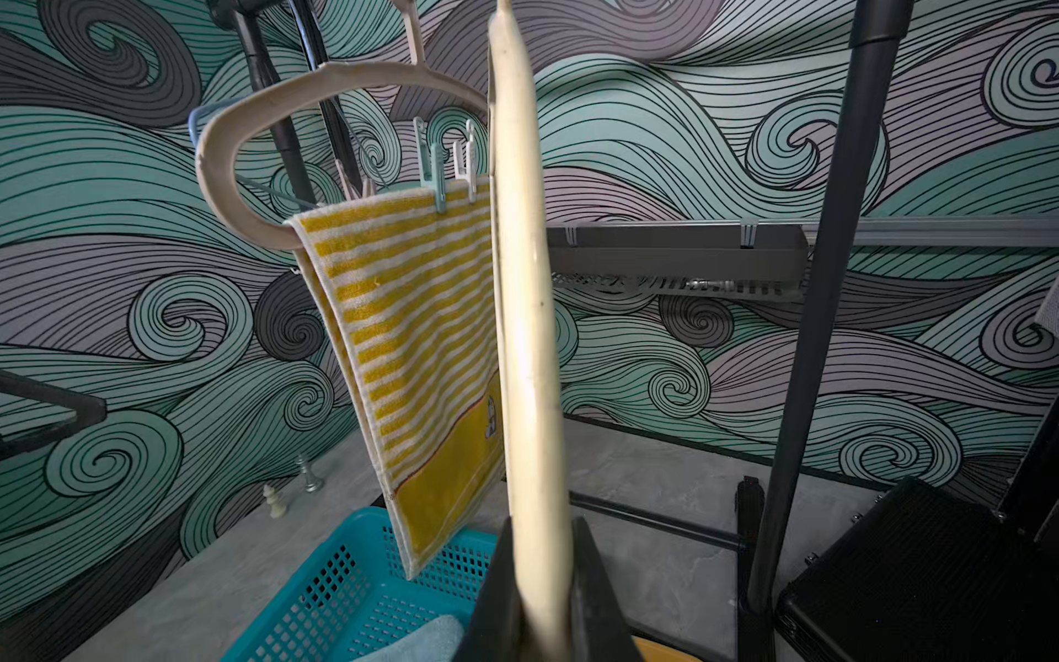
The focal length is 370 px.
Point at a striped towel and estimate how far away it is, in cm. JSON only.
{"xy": [395, 263], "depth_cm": 30.3}
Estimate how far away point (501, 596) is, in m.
0.070
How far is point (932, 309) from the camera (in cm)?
50.7
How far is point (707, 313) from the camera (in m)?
0.646
